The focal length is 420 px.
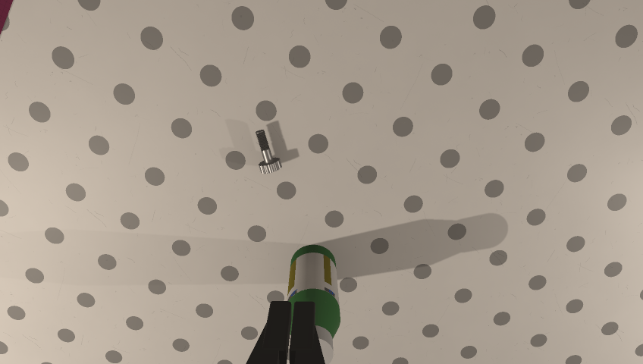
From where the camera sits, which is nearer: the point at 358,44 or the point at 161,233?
the point at 358,44

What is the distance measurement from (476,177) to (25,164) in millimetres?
403

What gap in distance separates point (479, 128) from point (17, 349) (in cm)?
51.7

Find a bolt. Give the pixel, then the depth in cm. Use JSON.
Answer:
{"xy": [267, 155], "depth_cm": 36.1}

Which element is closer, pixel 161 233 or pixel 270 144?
pixel 270 144

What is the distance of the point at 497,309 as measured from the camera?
1.438 ft

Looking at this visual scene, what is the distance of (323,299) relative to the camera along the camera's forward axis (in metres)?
0.33

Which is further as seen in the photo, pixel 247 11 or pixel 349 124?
pixel 349 124

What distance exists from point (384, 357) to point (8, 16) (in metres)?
0.47

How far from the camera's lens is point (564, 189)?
15.37 inches

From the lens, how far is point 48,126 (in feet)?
1.19

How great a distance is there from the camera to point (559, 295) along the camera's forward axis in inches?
17.06

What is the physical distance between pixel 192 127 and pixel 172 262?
139 millimetres

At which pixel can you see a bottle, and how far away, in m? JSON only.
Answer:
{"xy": [318, 289], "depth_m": 0.342}

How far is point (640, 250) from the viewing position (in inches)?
16.36

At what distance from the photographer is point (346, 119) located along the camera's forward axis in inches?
14.33

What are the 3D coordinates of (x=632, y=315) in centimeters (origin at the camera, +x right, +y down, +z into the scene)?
(32.6, 14.0, 44.4)

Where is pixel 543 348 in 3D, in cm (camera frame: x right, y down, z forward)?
(24.0, 18.0, 45.8)

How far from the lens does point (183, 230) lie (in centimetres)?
40.0
